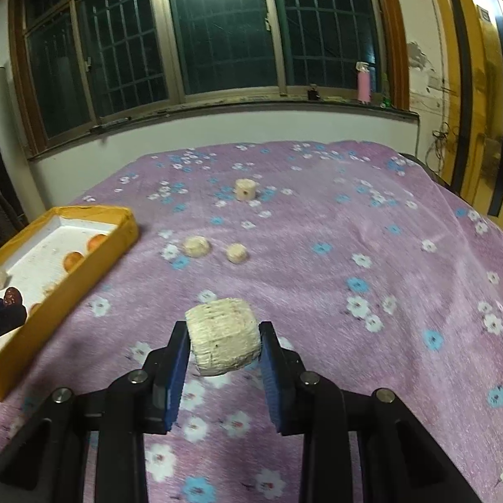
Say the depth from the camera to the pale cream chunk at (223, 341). The camera is separated from the pale cream chunk at (223, 341) by 3.9 inches.
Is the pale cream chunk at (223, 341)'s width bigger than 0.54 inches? Yes.
